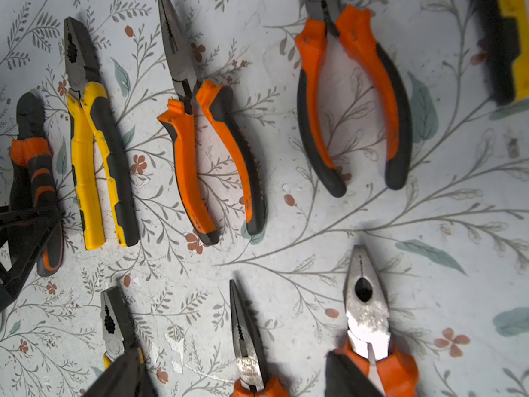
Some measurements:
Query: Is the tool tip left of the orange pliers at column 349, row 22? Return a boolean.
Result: true
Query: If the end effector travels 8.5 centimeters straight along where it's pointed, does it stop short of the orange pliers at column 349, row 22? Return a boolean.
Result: true
